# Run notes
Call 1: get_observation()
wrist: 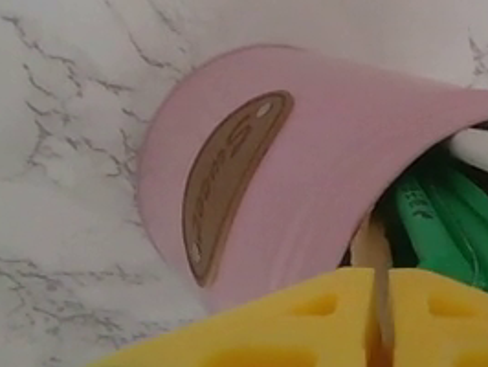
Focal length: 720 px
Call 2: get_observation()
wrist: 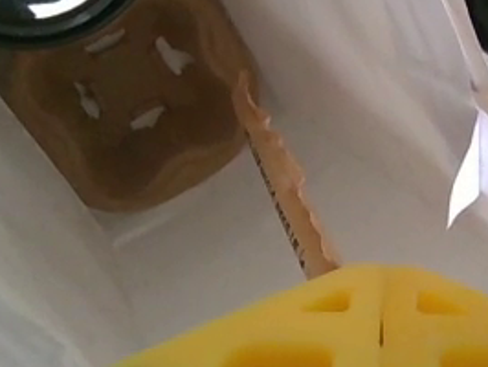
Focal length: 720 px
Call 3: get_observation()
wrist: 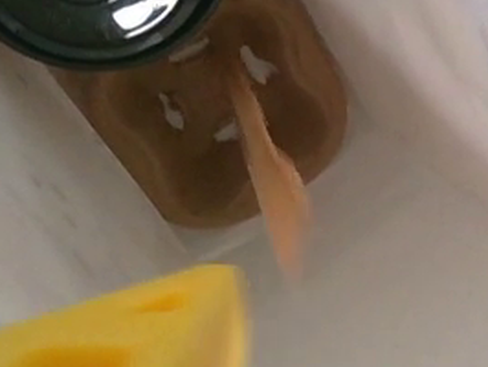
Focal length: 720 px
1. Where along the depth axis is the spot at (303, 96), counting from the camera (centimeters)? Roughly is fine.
34 centimeters
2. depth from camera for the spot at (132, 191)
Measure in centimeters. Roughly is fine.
32 centimeters
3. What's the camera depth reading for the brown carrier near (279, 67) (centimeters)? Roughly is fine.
34 centimeters
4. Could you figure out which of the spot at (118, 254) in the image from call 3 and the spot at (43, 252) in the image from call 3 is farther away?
The spot at (118, 254) in the image from call 3
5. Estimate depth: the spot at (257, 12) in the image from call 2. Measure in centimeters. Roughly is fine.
30 centimeters
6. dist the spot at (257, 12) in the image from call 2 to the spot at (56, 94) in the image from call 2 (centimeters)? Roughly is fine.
11 centimeters
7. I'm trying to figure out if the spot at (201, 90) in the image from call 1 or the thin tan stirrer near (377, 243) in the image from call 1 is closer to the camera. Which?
The thin tan stirrer near (377, 243) in the image from call 1
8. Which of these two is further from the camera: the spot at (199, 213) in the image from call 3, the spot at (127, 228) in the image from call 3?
The spot at (199, 213) in the image from call 3
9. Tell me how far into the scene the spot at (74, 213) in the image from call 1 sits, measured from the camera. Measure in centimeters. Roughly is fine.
28 centimeters
